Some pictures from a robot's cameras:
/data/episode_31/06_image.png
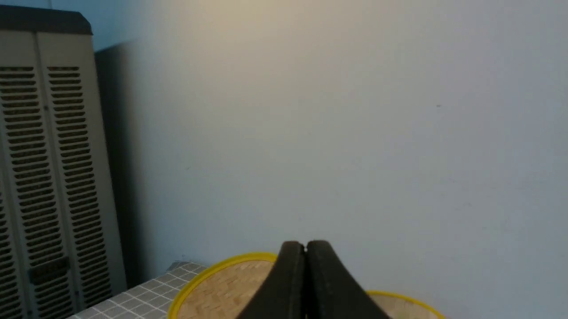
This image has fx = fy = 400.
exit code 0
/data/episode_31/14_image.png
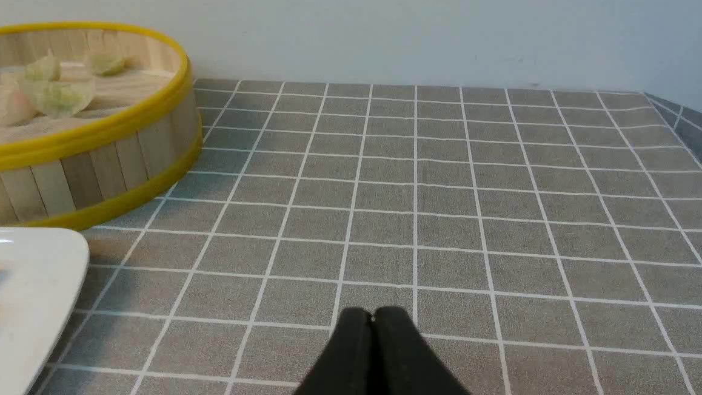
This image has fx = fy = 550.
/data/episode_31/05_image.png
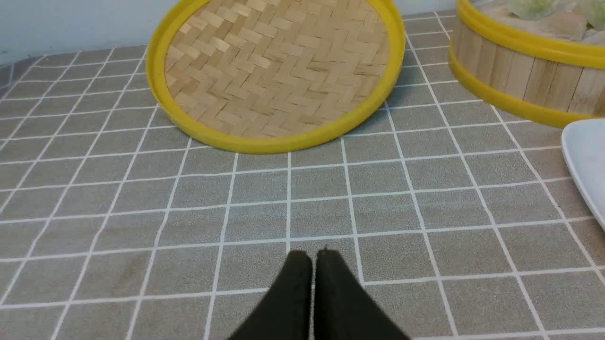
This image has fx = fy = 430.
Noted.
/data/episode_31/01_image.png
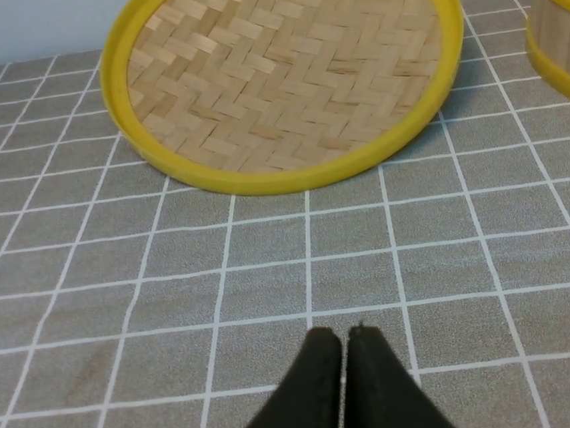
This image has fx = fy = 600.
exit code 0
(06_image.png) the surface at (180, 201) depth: 0.876 m
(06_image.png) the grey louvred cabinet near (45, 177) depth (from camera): 0.805 m
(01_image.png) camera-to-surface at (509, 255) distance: 0.305 m
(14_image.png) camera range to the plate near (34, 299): 0.320 m
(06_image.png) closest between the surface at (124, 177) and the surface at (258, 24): the surface at (258, 24)
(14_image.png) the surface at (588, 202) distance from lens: 0.411 m
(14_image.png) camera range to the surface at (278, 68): 0.603 m
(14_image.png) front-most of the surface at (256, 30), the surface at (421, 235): the surface at (421, 235)
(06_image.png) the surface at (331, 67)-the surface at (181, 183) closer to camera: the surface at (331, 67)
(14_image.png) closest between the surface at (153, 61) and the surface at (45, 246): the surface at (45, 246)
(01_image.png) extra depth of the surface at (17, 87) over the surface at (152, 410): 0.285 m
